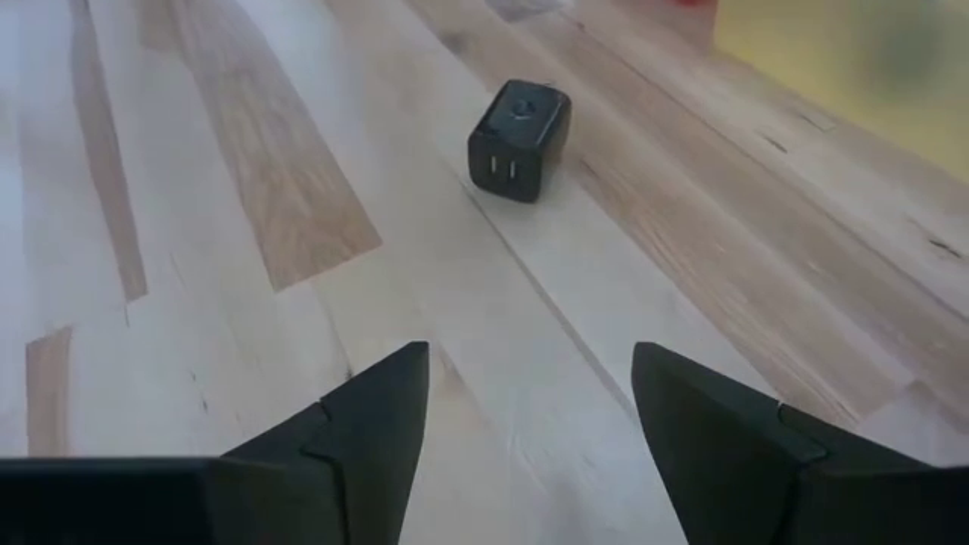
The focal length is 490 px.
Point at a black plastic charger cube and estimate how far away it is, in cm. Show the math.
Pixel: (517, 141)
Edge pixels: (498, 194), (535, 84)
Apparent span = √((535 - 498)² + (194 - 84)²) = 116 px
Physical span ≈ 4.8 cm
Distance from the camera = focal length × physical span / apparent span = 490 × 4.8 / 116 = 20.3 cm
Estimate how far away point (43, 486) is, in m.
0.035
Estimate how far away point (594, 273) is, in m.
0.191
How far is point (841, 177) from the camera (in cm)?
21.5
